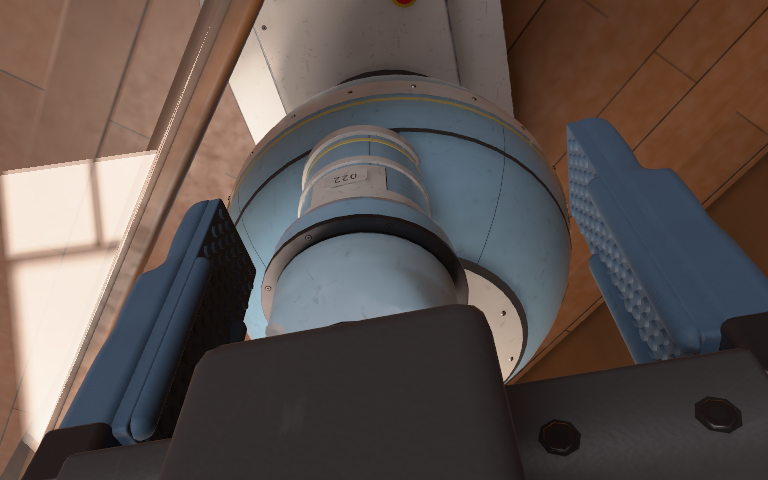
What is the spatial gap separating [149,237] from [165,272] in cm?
46.2

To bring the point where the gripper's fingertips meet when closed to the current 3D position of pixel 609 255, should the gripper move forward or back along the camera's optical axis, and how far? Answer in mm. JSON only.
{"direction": "back", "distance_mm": 31}

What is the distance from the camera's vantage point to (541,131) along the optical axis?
1.331 m

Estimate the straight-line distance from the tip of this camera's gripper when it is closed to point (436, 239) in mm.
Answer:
309

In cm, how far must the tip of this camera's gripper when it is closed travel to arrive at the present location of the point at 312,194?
40.9

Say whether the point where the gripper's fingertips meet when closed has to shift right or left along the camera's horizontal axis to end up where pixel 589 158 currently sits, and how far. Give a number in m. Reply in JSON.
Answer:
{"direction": "right", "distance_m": 0.044}

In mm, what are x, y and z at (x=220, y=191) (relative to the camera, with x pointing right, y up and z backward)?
(-412, 122, -1398)

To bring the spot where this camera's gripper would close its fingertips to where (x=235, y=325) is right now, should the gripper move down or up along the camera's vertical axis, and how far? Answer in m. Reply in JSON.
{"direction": "down", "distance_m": 0.033}

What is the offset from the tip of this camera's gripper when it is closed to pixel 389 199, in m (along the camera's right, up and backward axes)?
(0.001, 0.025, -0.328)

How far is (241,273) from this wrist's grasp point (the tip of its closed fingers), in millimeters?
49

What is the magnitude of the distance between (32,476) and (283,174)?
0.619 m

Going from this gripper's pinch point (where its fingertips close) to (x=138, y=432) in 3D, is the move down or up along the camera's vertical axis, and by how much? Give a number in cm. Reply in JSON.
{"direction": "down", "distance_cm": 4.4}

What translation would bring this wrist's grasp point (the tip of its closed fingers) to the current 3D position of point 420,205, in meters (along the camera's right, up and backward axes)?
(0.033, 0.024, -0.400)

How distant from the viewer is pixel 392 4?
951 mm

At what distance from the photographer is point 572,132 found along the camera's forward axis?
13.9 cm

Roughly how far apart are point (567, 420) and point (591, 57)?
4.305 ft

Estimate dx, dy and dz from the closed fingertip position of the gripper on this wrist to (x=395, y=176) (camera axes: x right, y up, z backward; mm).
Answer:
(8, 54, -406)

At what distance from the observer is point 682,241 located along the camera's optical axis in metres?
0.099

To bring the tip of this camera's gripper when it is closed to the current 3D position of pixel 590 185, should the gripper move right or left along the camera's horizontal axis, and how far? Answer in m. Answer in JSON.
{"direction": "right", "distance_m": 0.042}

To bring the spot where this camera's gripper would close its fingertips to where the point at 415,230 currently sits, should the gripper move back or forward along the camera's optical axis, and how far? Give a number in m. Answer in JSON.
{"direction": "forward", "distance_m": 0.300}
